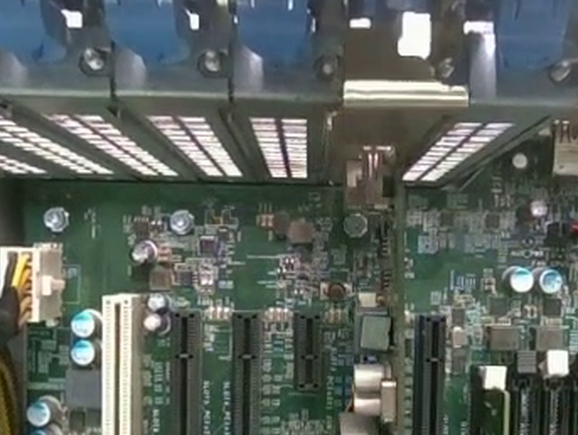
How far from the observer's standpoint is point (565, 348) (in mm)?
218

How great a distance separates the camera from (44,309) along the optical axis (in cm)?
21.1

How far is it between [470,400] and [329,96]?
0.14 metres

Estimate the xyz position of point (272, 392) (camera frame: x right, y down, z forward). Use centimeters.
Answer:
(-0.6, 5.9, 22.1)

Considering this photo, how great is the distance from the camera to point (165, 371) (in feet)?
0.73

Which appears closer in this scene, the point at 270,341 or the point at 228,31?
the point at 228,31

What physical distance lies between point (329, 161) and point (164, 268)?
0.08m

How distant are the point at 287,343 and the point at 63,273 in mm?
78

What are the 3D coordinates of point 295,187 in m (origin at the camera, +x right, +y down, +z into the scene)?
(0.003, -0.010, 0.227)

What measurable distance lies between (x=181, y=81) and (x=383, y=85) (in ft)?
0.12

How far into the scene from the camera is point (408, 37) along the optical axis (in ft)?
0.39

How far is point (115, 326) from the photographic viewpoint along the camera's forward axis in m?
0.21

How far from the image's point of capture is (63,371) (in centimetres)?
22.3

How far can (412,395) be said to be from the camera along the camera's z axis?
0.22 metres

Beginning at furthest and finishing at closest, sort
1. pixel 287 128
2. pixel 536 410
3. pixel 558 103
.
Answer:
pixel 536 410, pixel 287 128, pixel 558 103

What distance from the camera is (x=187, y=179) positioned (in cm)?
22.2

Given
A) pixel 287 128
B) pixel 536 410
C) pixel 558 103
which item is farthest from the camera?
pixel 536 410

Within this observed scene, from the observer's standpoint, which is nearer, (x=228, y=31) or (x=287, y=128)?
(x=228, y=31)

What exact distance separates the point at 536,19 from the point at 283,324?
0.465ft

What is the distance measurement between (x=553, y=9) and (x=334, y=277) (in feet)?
0.44

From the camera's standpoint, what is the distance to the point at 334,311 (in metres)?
0.22

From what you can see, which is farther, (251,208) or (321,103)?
(251,208)

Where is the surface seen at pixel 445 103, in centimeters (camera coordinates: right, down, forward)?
(2.8, -2.0, 12.1)
